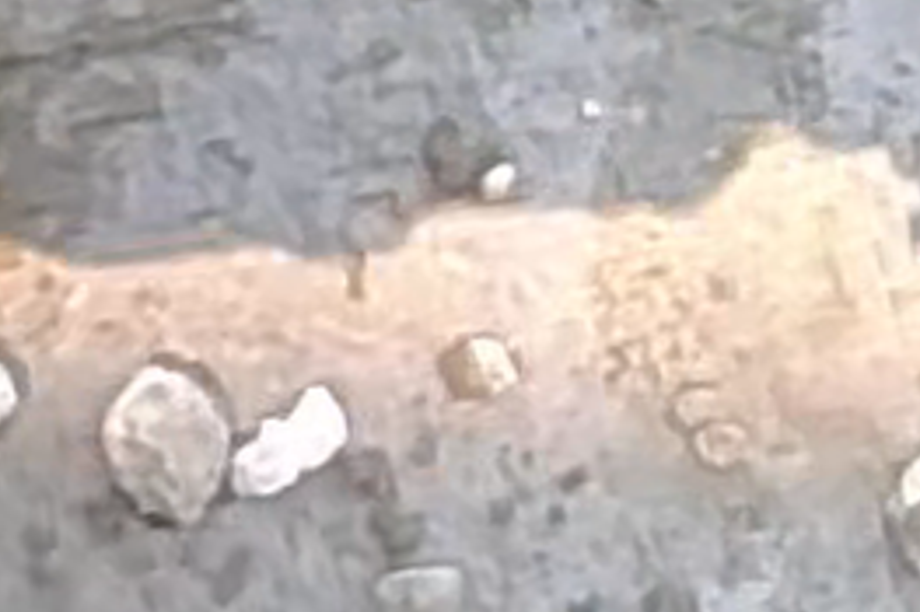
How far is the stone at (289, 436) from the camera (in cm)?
46.7
